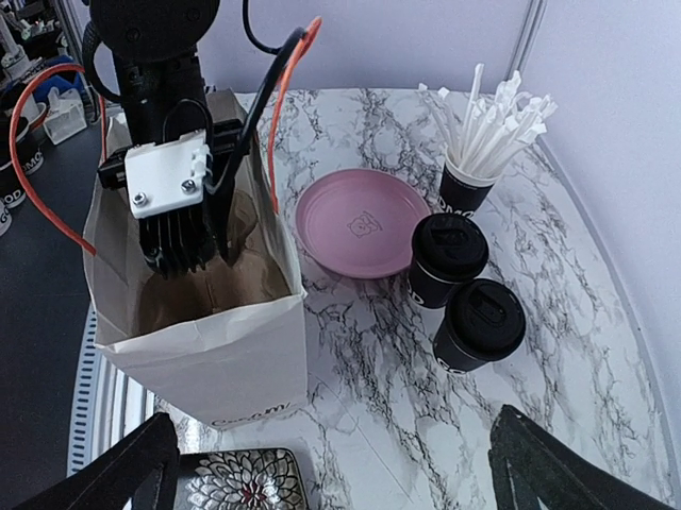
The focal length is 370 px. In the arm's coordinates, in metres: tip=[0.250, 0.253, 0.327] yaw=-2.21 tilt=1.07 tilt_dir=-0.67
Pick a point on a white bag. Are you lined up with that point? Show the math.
White bag: at (230, 367)
Where the gripper would land if lowered straight down: (322, 467)
Error right in the picture ≈ -0.058 m
Error up in the picture ≈ 0.053 m
Picture right, in the arm's axes = (cos(yaw), sin(yaw)) = (cos(-2.21), sin(-2.21)) = (-0.597, -0.803)
Picture up, in the arm's axes = (-sin(yaw), cos(yaw)) = (0.803, -0.597)
Move = error right · picture right + error up · picture up = -0.058 · (-0.597, -0.803) + 0.053 · (0.803, -0.597) = (0.077, 0.015) m
Target = tip + move = (0.250, 0.253) + (0.077, 0.015) = (0.327, 0.268) m
Length of the move = √(0.077² + 0.015²) = 0.078 m
Lined up (within 0.02 m)? 0.078 ≥ 0.02, so no
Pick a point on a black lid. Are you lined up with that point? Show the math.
Black lid: at (450, 249)
Where the gripper would land if lowered straight down: (322, 467)
Error right in the picture ≈ 0.134 m
Error up in the picture ≈ 0.205 m
Picture right, in the arm's axes = (cos(yaw), sin(yaw)) = (cos(-2.21), sin(-2.21)) = (-0.597, -0.803)
Picture up, in the arm's axes = (-sin(yaw), cos(yaw)) = (0.803, -0.597)
Move = error right · picture right + error up · picture up = 0.134 · (-0.597, -0.803) + 0.205 · (0.803, -0.597) = (0.085, -0.230) m
Target = tip + move = (0.250, 0.253) + (0.085, -0.230) = (0.335, 0.023) m
Length of the move = √(0.085² + (-0.230)²) = 0.245 m
Lined up (within 0.02 m)? 0.245 ≥ 0.02, so no
